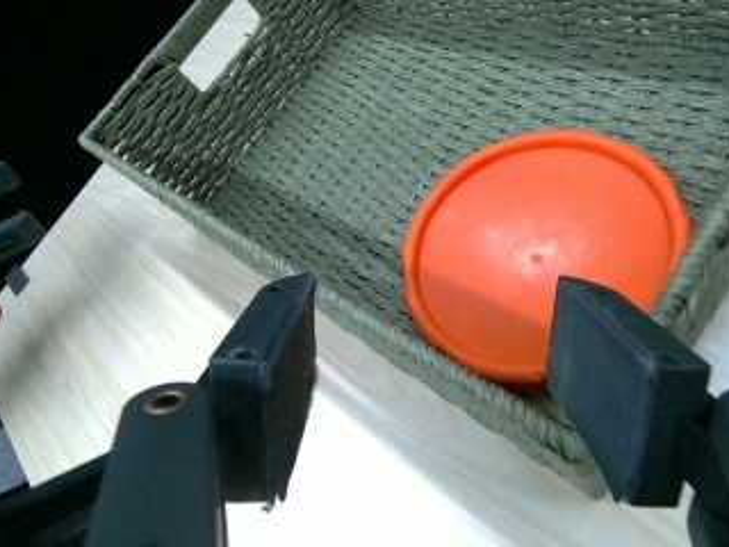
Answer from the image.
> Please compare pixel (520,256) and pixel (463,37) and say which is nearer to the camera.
pixel (520,256)
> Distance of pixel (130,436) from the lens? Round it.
6 cm
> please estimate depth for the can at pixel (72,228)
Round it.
I can't find the can in this picture.
